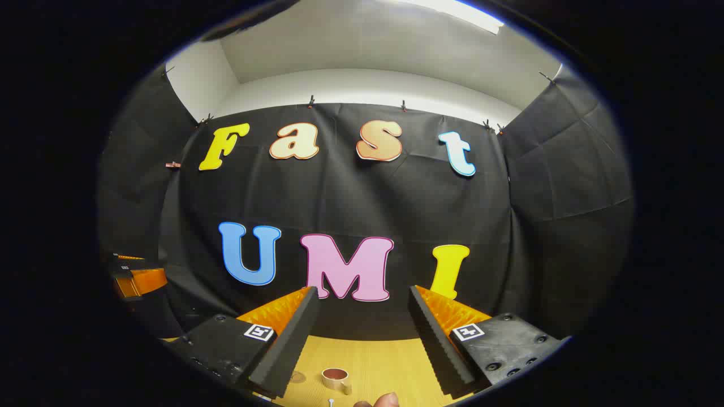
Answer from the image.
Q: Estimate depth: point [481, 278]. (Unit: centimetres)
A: 65.1 centimetres.
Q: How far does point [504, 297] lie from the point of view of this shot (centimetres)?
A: 61.5 centimetres.
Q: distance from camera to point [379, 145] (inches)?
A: 31.2 inches.
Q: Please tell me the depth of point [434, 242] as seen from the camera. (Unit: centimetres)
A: 68.1 centimetres.
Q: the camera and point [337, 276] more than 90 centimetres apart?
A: No.
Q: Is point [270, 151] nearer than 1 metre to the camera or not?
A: Yes.
